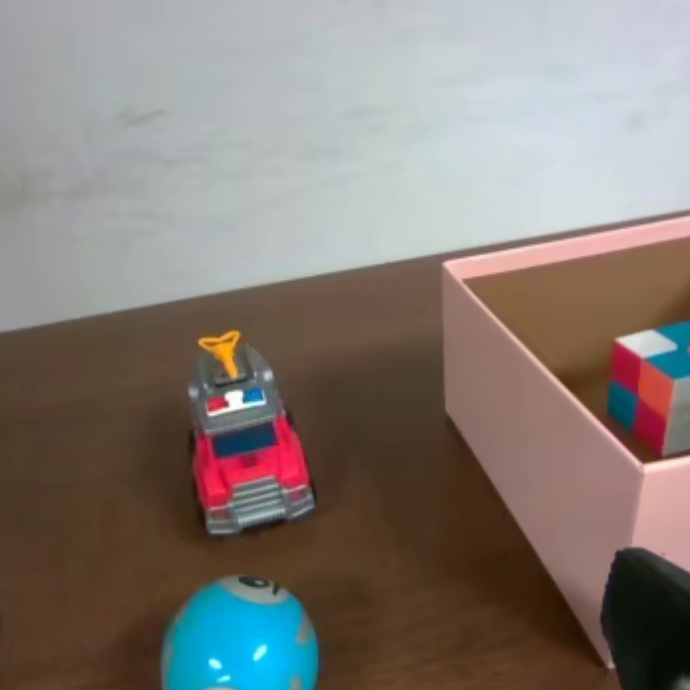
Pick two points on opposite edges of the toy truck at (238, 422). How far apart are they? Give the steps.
Actual size ≈ 10.9 cm
Edges: (218, 336), (262, 524)
Size in the image = √((262 − 218)² + (524 − 336)²) = 193 px
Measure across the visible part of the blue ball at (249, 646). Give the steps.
Actual size ≈ 5.7 cm
Edges: (164, 646), (317, 646)
Size in the image = 317 − 164 = 153 px
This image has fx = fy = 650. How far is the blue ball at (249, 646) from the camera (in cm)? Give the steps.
Depth = focal length × actual size / size in the image = 650 × 5.7 / 153 = 24.2 cm
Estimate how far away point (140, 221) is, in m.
0.592
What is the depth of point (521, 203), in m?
0.632
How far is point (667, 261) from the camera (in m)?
0.379
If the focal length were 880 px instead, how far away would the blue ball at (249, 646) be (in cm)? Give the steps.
Depth = focal length × actual size / size in the image = 880 × 5.7 / 153 = 32.8 cm
